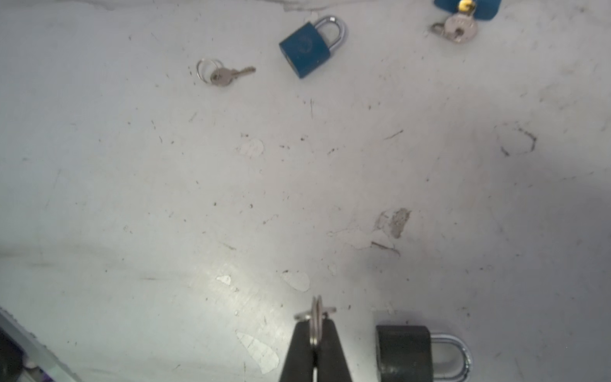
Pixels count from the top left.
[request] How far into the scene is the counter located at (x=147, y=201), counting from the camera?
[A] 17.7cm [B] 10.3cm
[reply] A
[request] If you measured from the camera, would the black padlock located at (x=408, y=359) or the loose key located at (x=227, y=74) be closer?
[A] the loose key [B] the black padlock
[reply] B
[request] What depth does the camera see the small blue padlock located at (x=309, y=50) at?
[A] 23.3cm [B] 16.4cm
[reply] B
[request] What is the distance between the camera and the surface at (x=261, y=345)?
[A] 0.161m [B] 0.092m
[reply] A
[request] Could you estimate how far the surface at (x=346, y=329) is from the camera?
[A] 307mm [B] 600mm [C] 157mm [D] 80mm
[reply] C
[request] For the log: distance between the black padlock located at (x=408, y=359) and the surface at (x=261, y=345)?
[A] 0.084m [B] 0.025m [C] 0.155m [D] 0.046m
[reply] A
